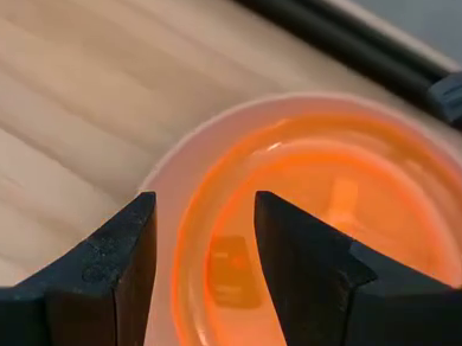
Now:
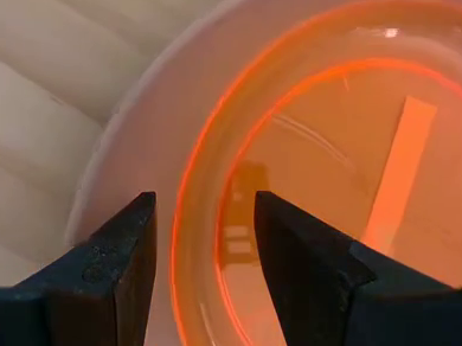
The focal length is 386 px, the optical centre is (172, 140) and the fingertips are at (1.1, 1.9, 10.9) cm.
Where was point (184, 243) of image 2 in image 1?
[181, 282]
